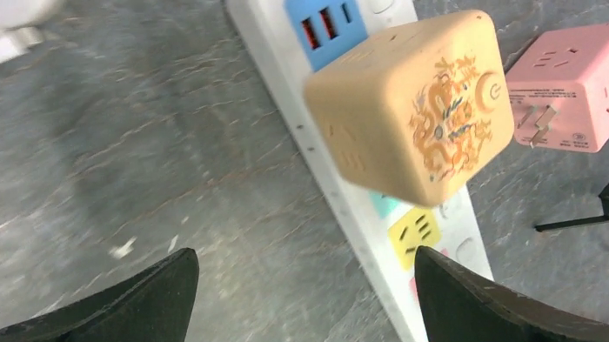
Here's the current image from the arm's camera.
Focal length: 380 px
### Someone meant to say 'the right one' of the white power strip located at [369, 213] and the socket located at [573, 78], as the camera sees them, but said 'the left one' by mistake. Which did they intend, the socket located at [573, 78] or the white power strip located at [369, 213]?
(1) the socket (2) the white power strip
(1)

### Which side edge of the image does the socket located at [573, 78] manage to be nearer to than the white power strip located at [369, 213], left or right?
(1) left (2) right
(2)

